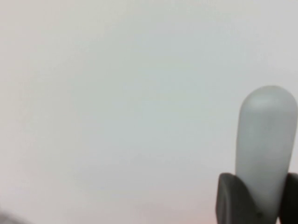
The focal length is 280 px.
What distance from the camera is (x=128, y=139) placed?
0.360 m

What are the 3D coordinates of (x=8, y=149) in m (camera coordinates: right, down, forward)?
(-0.229, 0.052, 0.468)

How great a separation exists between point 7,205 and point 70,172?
0.195m

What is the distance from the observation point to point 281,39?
10.04 inches

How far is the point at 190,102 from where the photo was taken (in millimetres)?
309

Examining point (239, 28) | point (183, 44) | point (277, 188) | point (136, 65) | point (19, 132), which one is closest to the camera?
point (277, 188)

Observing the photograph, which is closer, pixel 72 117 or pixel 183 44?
pixel 183 44

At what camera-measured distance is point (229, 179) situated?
108 mm

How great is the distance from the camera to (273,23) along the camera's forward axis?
0.253 meters

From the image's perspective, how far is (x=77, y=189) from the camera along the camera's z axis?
17.15 inches

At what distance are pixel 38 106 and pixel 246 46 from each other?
28.9 centimetres

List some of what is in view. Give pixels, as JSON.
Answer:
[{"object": "grey fork", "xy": [266, 140]}]

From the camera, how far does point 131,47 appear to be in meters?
0.321

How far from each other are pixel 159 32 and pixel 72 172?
0.245 meters

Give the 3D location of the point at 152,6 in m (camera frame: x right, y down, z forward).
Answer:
(0.005, -0.116, 0.296)

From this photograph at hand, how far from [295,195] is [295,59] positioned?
0.188 m

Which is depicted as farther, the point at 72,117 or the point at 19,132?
the point at 19,132

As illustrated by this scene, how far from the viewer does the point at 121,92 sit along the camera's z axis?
0.342 meters
